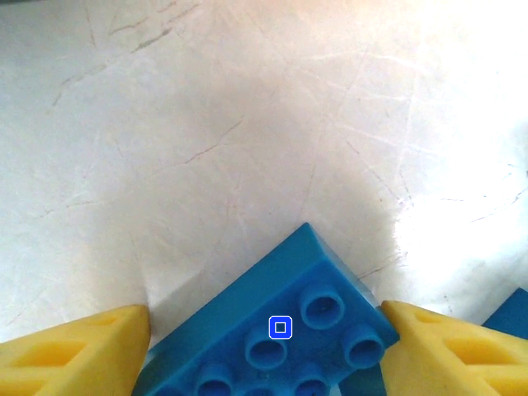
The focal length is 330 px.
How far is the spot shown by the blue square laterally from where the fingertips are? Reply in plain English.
About 0.4 cm right, I think.
